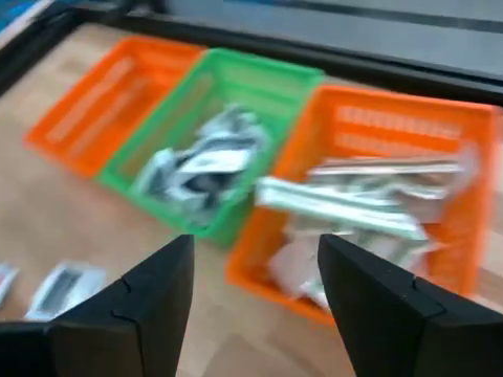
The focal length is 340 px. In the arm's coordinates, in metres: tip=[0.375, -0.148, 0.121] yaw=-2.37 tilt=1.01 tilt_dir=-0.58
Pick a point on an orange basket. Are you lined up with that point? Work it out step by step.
Orange basket: at (356, 122)
Where the gripper would land if it went straight down: (302, 311)
Offset right in the picture ≈ 0.053 m
Offset up in the picture ≈ 0.130 m
Picture right, in the arm's axes = (cos(yaw), sin(yaw)) = (cos(-2.37), sin(-2.37)) = (-0.717, -0.697)
Picture up, in the arm's axes = (-sin(yaw), cos(yaw)) = (0.697, -0.717)
Move = offset right × picture right + offset up × picture up = 0.053 × (-0.717, -0.697) + 0.130 × (0.697, -0.717) = (0.053, -0.130) m
Goal = tip + move = (0.375, -0.148) + (0.053, -0.130) = (0.428, -0.278) m
Length of the move = √(0.053² + (-0.130)²) = 0.140 m
Lined up (within 0.02 m)? 0.140 ≥ 0.02, so no
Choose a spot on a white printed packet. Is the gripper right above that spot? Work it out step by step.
White printed packet: at (74, 281)
Where the gripper would land if it went straight down: (302, 311)
Offset right in the picture ≈ -0.187 m
Offset up in the picture ≈ 0.049 m
Picture right, in the arm's axes = (cos(yaw), sin(yaw)) = (cos(-2.37), sin(-2.37)) = (-0.717, -0.697)
Picture up, in the arm's axes = (-sin(yaw), cos(yaw)) = (0.697, -0.717)
Move = offset right × picture right + offset up × picture up = -0.187 × (-0.717, -0.697) + 0.049 × (0.697, -0.717) = (0.168, 0.095) m
Goal = tip + move = (0.375, -0.148) + (0.168, 0.095) = (0.543, -0.053) m
Length of the move = √(0.168² + 0.095²) = 0.193 m
Lined up (within 0.02 m)? 0.193 ≥ 0.02, so no
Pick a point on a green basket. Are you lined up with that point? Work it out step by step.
Green basket: at (261, 83)
Where the gripper would land if it went straight down: (302, 311)
Offset right in the picture ≈ -0.012 m
Offset up in the picture ≈ 0.190 m
Picture right, in the arm's axes = (cos(yaw), sin(yaw)) = (cos(-2.37), sin(-2.37)) = (-0.717, -0.697)
Picture up, in the arm's axes = (-sin(yaw), cos(yaw)) = (0.697, -0.717)
Move = offset right × picture right + offset up × picture up = -0.012 × (-0.717, -0.697) + 0.190 × (0.697, -0.717) = (0.141, -0.128) m
Goal = tip + move = (0.375, -0.148) + (0.141, -0.128) = (0.516, -0.276) m
Length of the move = √(0.141² + (-0.128)²) = 0.190 m
Lined up (within 0.02 m)? 0.190 ≥ 0.02, so no
